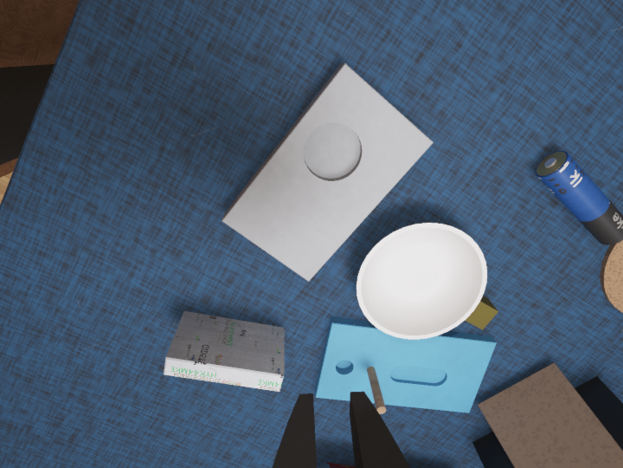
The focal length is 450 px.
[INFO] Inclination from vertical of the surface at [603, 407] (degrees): 0
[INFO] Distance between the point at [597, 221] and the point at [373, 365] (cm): 17.6
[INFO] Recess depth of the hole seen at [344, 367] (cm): 0.7
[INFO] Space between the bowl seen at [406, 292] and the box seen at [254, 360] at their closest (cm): 5.8
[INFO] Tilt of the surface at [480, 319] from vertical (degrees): 90
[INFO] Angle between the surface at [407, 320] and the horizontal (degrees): 52
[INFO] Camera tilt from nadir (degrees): 23
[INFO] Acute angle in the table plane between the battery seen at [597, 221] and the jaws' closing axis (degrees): 43
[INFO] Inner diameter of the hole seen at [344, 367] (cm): 1.3
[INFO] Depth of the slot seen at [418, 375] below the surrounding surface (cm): 0.3
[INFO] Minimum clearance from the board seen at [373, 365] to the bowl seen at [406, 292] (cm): 1.1
